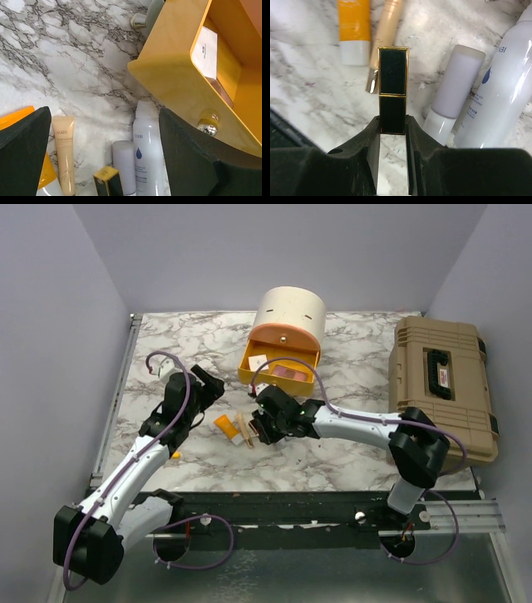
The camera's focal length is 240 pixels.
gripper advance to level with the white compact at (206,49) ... 118 mm.
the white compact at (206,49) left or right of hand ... Right.
